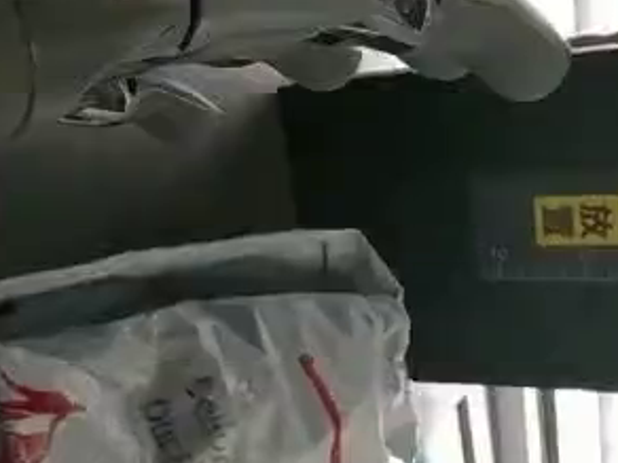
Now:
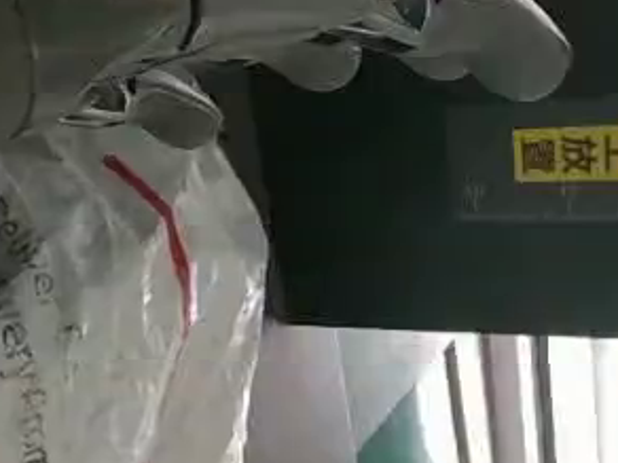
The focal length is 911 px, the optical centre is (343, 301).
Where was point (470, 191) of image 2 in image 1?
[494, 254]
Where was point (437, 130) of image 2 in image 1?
[461, 195]
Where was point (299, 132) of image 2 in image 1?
[331, 194]
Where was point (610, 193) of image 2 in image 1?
out of view
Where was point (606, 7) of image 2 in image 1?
out of view
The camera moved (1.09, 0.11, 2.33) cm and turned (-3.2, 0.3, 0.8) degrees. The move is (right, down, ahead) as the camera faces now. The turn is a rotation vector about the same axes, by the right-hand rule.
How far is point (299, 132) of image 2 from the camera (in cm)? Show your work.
In image 1: (331, 194)
Lens distortion: small
Without the rotation = (331, 194) rotated by (3.2, -0.3, -0.8) degrees = (324, 142)
Disparity in x = 324 - 299 = 25 px
Pixels from centre = 324 - 343 = -19 px
Depth = (focal length * move right - pixels from centre * move ahead) / disparity = (911 * 1.09 - (-19) * 2.33) / 25 = (992.99 - (-44.27)) / 25 = 1037.26 / 25 = 41.5 cm
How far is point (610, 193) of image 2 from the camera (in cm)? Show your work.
In image 1: out of view, so can't triangulate
Depth by eye: about 35.9 cm
